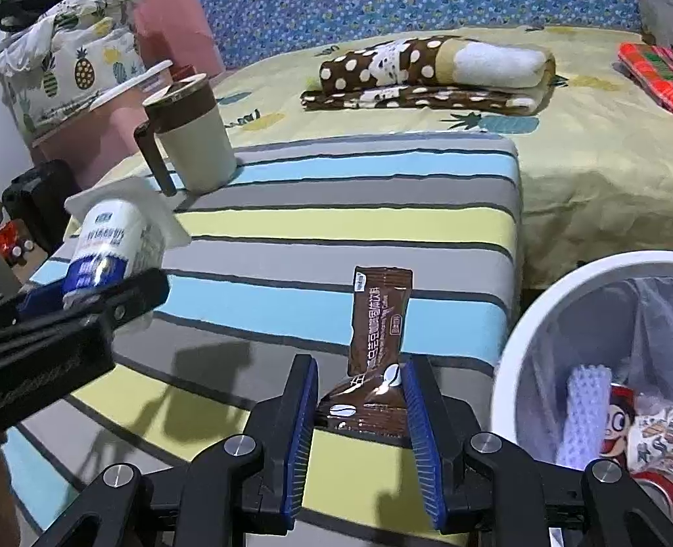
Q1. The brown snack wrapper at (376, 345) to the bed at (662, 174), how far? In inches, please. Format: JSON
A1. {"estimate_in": 21.0}

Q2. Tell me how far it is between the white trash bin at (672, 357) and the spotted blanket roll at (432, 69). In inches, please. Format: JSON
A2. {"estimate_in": 24.9}

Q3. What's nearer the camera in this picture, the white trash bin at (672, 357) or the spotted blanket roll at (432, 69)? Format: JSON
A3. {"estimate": "white trash bin"}

